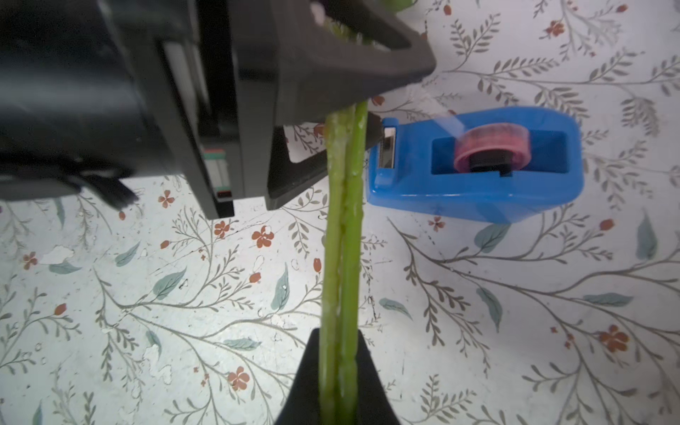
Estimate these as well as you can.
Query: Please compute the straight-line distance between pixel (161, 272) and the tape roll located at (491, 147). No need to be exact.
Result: 10 inches.
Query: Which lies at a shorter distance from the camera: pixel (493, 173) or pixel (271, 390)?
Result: Pixel (493, 173).
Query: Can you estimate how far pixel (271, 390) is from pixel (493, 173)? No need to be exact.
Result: 8 inches.
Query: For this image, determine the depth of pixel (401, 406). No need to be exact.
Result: 6 inches.
